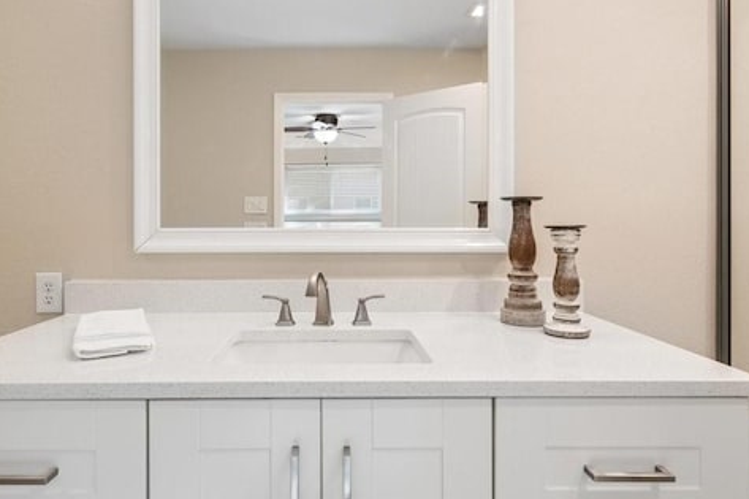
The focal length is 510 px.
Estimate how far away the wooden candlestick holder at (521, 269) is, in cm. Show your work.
Edges: (522, 195), (522, 326)
Actual size ≈ 34.7 cm
Size in the image = 326 − 195 = 131 px
Distance = focal length × actual size / size in the image = 510 × 34.7 / 131 = 135.1 cm
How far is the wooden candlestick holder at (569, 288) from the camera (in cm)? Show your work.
Edges: (567, 224), (566, 338)
Actual size ≈ 27.9 cm
Size in the image = √((567 − 566)² + (338 − 224)²) = 114 px
Distance = focal length × actual size / size in the image = 510 × 27.9 / 114 = 124.8 cm
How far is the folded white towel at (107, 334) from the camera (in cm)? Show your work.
Edges: (72, 340), (151, 331)
Actual size ≈ 16.9 cm
Size in the image = √((151 − 72)² + (340 − 331)²) = 80 px
Distance = focal length × actual size / size in the image = 510 × 16.9 / 80 = 107.7 cm
